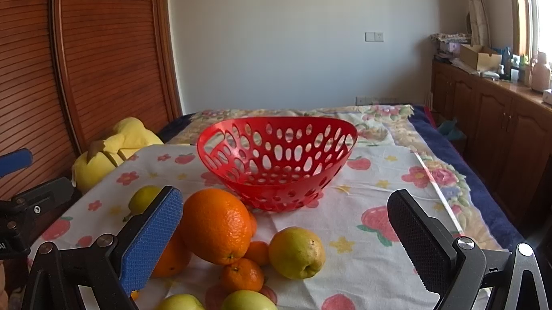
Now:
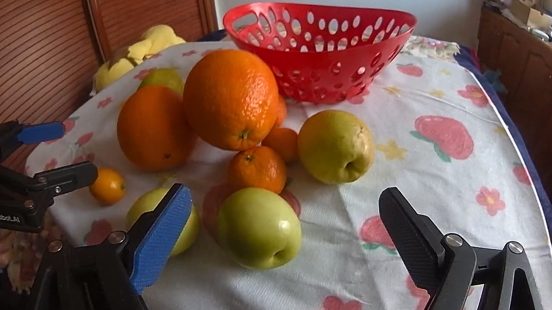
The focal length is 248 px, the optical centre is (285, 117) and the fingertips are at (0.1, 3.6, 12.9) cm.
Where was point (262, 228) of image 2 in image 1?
out of view
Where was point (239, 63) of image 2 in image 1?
[221, 206]
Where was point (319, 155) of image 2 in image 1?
[285, 263]
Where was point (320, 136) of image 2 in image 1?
[284, 251]
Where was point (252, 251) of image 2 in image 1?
out of view
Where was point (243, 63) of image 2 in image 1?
[223, 206]
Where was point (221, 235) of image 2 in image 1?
out of view
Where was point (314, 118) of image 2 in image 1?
[279, 236]
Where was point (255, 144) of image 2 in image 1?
[238, 258]
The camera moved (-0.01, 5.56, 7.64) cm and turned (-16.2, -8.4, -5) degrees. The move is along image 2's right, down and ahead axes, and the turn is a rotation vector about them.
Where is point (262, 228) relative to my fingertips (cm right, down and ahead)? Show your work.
In image 1: out of view, so can't triangulate
Depth by eye ~ 12.6 cm
Right of the camera ~ -1.2 cm
Down from the camera ~ 6.1 cm
From the fingertips = (right, down, depth) - fingertips = (-1.2, 6.1, 12.6) - (0.1, 3.6, 12.9) = (-1.3, 2.5, -0.3) cm
If I closed now, would that point be between the fingertips? no
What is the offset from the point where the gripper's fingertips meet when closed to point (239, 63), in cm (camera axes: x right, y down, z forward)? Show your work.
In image 1: (221, 206)
Lens distortion: too large to triangulate
Depth by eye ~ 17.5 cm
Right of the camera = (x - centre x) * depth / focal length = (239 - 285) * 17.5 / 248 = -3.2 cm
Down from the camera = (y - centre y) * depth / focal length = (63 - 117) * 17.5 / 248 = -3.8 cm
From the fingertips = (right, down, depth) - fingertips = (-3.2, -3.8, 17.5) - (0.1, 3.6, 12.9) = (-3.3, -7.4, 4.6) cm
If I closed now, would that point be between the fingertips? no
